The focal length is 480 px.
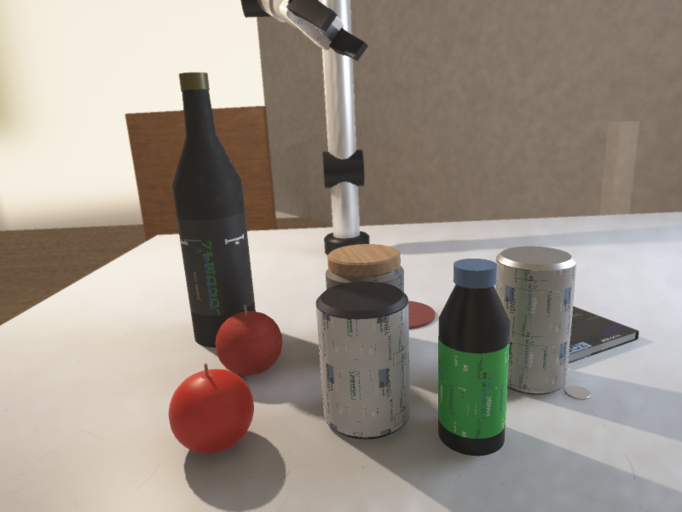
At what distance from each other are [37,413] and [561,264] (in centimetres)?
48.5

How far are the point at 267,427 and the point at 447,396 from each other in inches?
6.10

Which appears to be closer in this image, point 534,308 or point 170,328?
point 534,308

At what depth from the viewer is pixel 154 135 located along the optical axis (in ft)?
8.858

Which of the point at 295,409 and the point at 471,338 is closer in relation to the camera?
the point at 471,338

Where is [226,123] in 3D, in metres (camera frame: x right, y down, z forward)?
(-0.640, -0.739, 2.668)

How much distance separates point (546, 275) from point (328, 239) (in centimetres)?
53.4

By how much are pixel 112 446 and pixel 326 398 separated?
0.178 meters

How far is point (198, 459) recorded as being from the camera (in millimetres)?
369

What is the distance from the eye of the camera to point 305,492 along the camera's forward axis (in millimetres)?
330

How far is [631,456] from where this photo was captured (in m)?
0.347

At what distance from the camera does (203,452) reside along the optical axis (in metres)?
0.362

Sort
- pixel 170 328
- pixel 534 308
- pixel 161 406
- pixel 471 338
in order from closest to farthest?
pixel 471 338 → pixel 534 308 → pixel 161 406 → pixel 170 328

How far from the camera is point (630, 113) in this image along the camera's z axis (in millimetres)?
2368

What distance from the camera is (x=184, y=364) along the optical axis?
518mm

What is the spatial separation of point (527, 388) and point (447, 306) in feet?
0.464

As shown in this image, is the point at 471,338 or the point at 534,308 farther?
the point at 534,308

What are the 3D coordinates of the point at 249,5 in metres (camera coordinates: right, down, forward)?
(-0.130, -0.356, 0.681)

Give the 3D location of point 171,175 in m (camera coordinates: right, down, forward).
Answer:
(-0.976, -0.465, 2.759)

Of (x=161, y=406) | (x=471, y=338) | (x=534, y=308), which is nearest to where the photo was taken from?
(x=471, y=338)

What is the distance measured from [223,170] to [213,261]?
10.0cm

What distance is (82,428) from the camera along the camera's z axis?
0.415 m

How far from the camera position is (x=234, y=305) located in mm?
547
